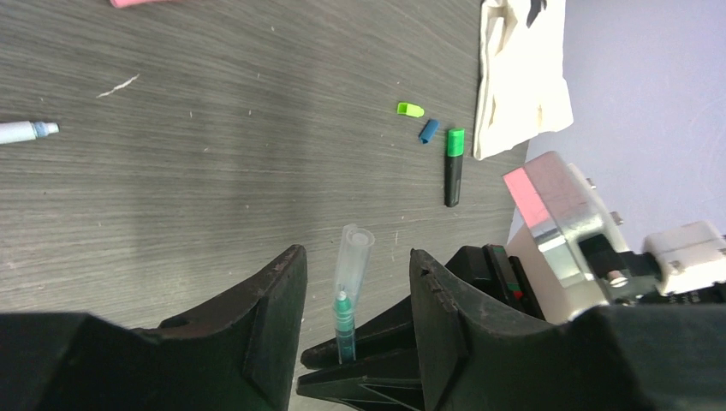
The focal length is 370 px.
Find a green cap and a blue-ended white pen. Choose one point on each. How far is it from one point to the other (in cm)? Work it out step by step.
Green cap: pixel (455, 145), depth ≈ 47.1 cm
Blue-ended white pen: pixel (16, 132), depth ≈ 17.5 cm
Gap in the image plane ≈ 28.6 cm
Depth gap = 47.1 − 17.5 = 29.6 cm
Total distance = √(gap in the image plane² + depth gap²) = √(28.6² + 29.6²) = 41.2 cm
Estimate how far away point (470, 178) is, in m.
0.553
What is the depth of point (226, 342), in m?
0.061
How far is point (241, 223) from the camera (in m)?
0.284
